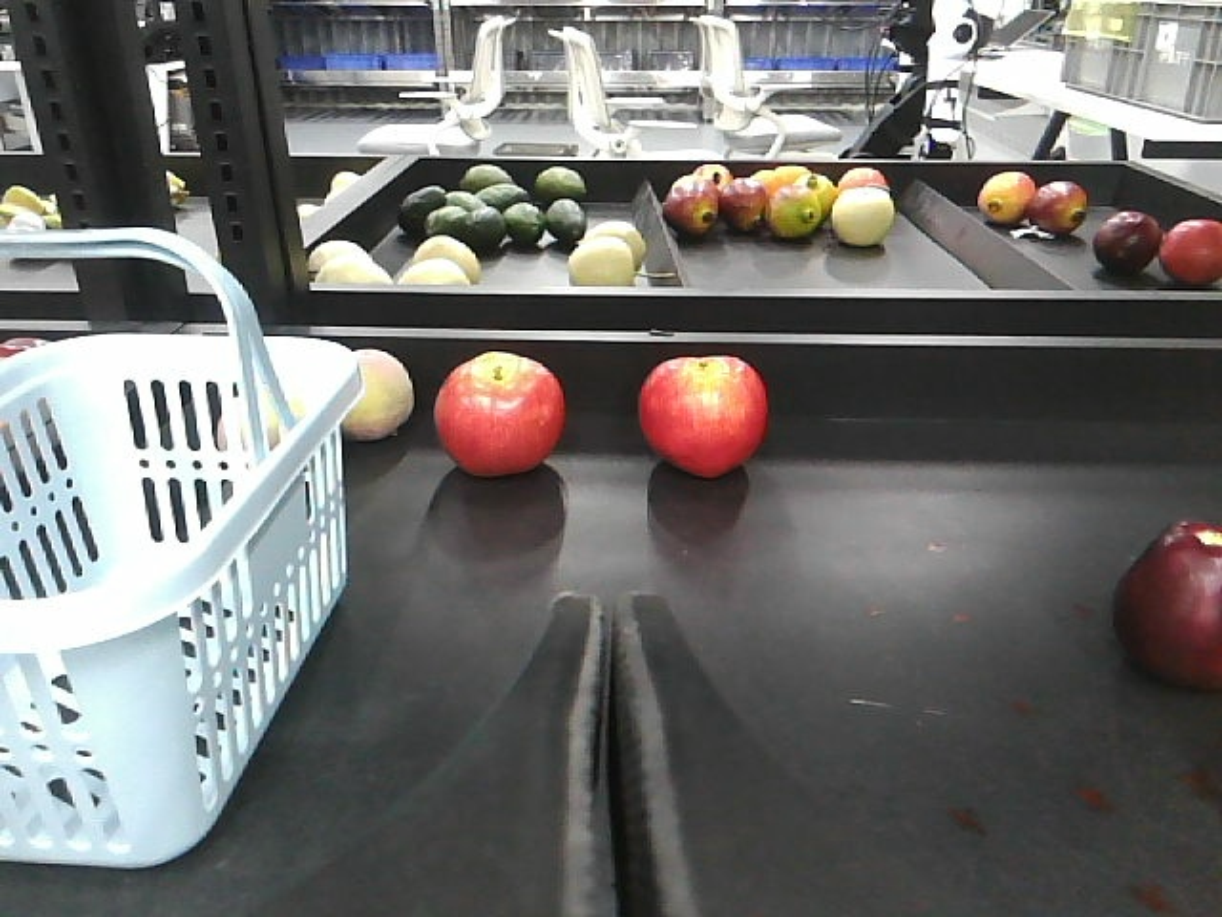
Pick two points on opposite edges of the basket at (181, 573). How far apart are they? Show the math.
Physical size ≈ 25.8 cm
Endpoints: (181, 237), (181, 854)
Size in the image = 854 − 237 = 617 px
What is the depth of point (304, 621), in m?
0.510
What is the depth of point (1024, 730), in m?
0.482
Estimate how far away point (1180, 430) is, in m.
0.810
